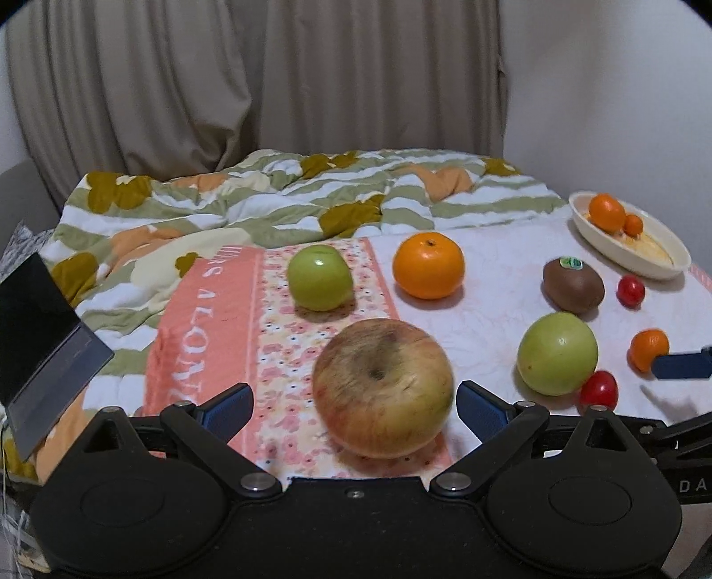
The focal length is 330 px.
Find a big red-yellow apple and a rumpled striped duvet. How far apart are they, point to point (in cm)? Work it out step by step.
Big red-yellow apple: pixel (383, 388), depth ≈ 14.3 cm
Rumpled striped duvet: pixel (312, 191), depth ≈ 92.9 cm
Gap in the image plane ≈ 41.1 cm
Depth gap = 92.9 - 14.3 = 78.6 cm
Distance = √(gap in the image plane² + depth gap²) = √(41.1² + 78.6²) = 88.7 cm
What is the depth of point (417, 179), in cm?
84.0
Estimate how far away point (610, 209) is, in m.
0.336
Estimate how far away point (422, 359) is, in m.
0.151
